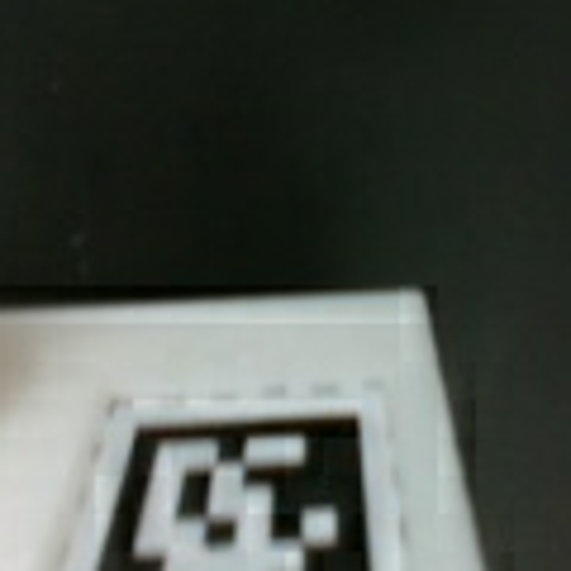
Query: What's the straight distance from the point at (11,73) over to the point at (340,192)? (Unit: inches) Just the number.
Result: 2.2
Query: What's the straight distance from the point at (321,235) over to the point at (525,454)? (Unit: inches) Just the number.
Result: 1.8
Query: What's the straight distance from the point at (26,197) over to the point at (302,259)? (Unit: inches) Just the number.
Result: 1.9
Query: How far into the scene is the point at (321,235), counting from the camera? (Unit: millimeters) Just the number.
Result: 134
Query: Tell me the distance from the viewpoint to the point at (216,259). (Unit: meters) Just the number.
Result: 0.136
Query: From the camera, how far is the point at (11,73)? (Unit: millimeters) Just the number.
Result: 131
